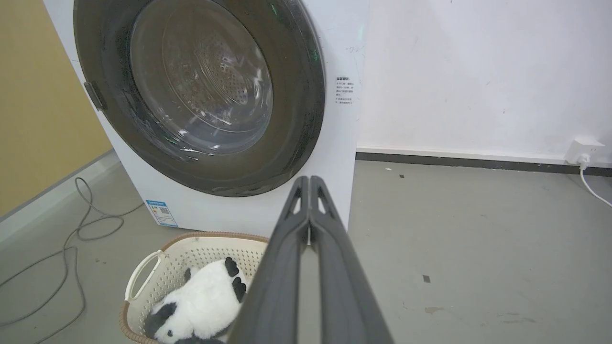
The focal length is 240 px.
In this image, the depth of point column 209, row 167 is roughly 53.7 cm.
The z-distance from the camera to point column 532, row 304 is 53.3 cm.
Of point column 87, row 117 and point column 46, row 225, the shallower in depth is point column 46, row 225.
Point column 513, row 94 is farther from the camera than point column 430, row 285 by 20.6 cm.
